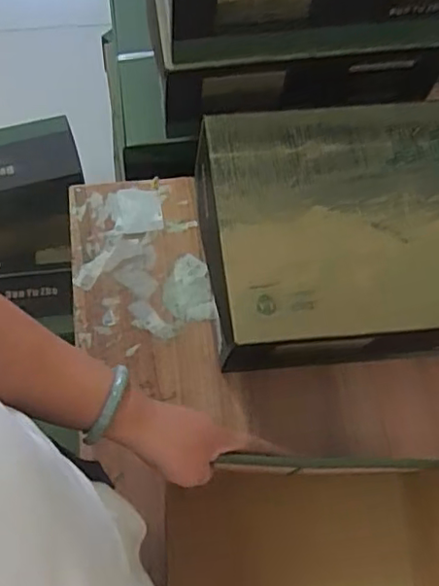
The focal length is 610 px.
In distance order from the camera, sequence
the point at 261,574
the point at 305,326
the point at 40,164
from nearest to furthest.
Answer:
the point at 305,326, the point at 261,574, the point at 40,164

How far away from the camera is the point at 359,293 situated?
23.87 inches

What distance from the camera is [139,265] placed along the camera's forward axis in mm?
728

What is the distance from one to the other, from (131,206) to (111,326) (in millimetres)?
157

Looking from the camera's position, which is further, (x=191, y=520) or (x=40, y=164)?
(x=40, y=164)

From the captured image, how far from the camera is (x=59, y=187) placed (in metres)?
1.029

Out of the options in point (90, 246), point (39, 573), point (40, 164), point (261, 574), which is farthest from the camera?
point (40, 164)

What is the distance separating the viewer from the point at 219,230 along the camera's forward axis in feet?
2.000

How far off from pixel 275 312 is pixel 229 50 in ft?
0.938

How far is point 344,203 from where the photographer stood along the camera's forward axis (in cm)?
62.4

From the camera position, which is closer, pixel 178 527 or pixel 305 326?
pixel 305 326

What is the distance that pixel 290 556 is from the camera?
661mm

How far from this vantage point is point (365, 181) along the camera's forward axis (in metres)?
0.637

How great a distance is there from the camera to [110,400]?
47.1 cm

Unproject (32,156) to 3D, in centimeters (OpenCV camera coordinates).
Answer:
(-32.7, -23.8, 102.5)

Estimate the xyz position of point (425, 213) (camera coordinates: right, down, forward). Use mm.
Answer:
(202, -81, 634)

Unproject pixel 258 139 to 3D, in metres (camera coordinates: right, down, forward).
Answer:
(0.039, -0.162, 0.644)

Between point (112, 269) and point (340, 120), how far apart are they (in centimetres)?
30.6

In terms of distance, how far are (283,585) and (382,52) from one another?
1.898 ft

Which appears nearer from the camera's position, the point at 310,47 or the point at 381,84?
the point at 310,47

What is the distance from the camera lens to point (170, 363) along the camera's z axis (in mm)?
687

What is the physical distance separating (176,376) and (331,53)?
0.396m

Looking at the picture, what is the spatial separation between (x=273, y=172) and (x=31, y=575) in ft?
1.551
